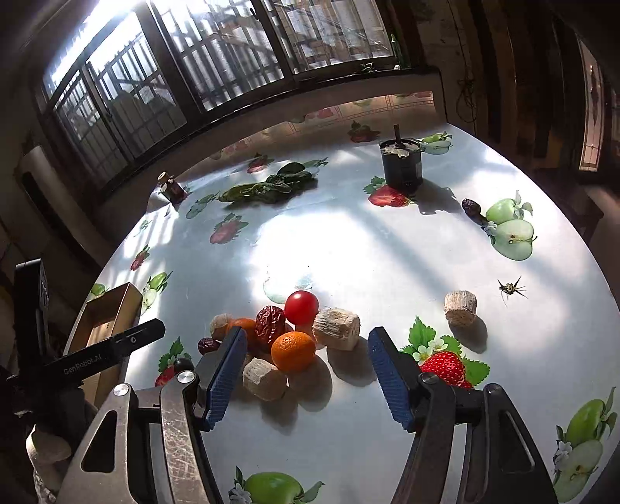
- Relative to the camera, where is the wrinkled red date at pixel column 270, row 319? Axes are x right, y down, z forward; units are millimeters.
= (-33, 46, 210)
